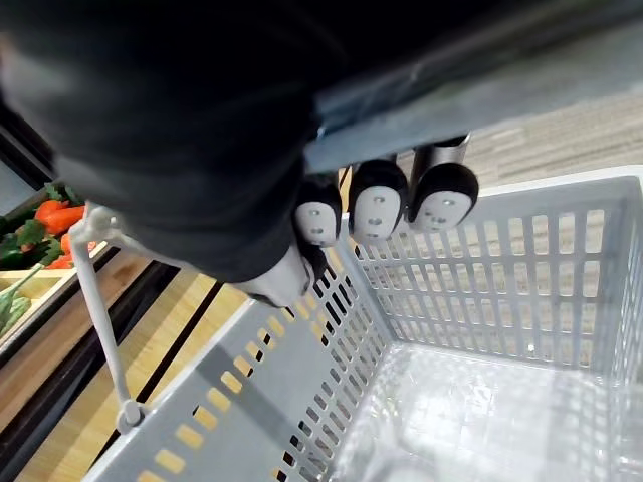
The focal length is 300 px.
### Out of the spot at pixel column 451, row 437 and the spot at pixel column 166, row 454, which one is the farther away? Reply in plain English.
Of the spot at pixel column 451, row 437 and the spot at pixel column 166, row 454, the camera is farther from the spot at pixel column 451, row 437.

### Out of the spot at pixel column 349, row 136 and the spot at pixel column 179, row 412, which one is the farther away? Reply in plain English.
Of the spot at pixel column 349, row 136 and the spot at pixel column 179, row 412, the camera is farther from the spot at pixel column 179, row 412.

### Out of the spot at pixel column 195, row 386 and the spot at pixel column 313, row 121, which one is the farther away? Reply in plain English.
Of the spot at pixel column 195, row 386 and the spot at pixel column 313, row 121, the camera is farther from the spot at pixel column 195, row 386.

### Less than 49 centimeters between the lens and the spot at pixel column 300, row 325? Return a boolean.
True

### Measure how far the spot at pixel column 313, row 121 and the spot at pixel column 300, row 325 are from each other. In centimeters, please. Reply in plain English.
Measured point to point, the spot at pixel column 313, row 121 and the spot at pixel column 300, row 325 are 23.0 centimeters apart.

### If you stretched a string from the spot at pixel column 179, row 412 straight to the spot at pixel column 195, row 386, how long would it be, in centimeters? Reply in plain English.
The direct distance between the spot at pixel column 179, row 412 and the spot at pixel column 195, row 386 works out to 1.6 centimeters.

